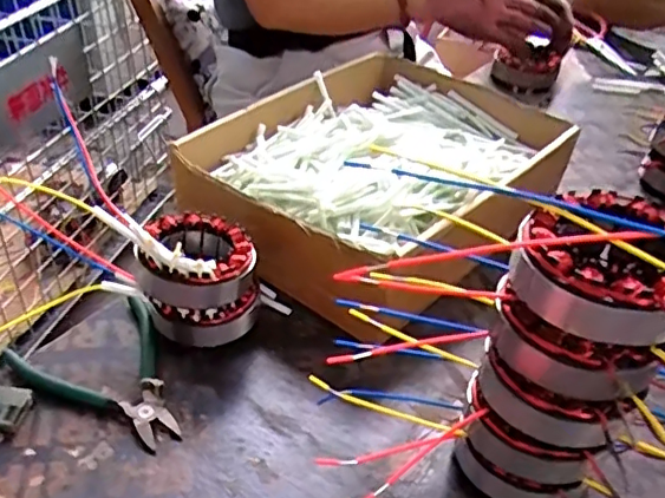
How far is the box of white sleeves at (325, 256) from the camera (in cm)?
63.3
